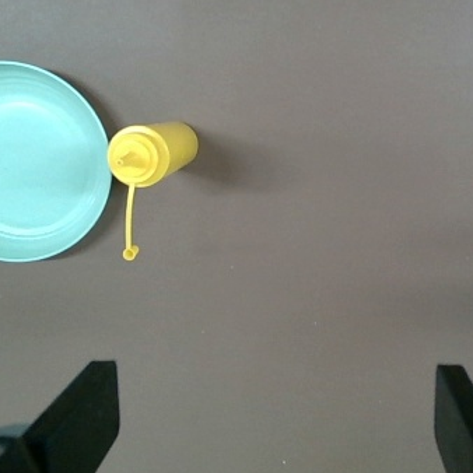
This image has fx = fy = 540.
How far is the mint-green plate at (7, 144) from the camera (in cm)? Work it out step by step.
True size ≈ 19.7 cm
Edges: (9, 62), (9, 260)
Size in pixels = 260 - 62 = 198 px
Distance from the camera = focal length * true size / size in pixels = 540 * 19.7 / 198 = 53.7 cm
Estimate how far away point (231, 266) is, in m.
0.572
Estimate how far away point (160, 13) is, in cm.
53.1
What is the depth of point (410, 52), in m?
0.543
